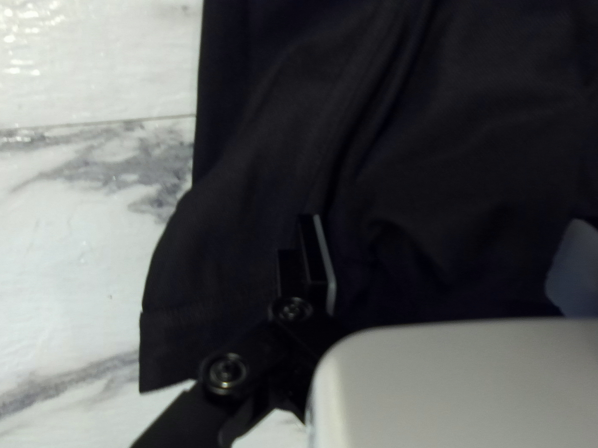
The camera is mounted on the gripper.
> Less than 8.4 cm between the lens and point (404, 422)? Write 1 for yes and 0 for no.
1
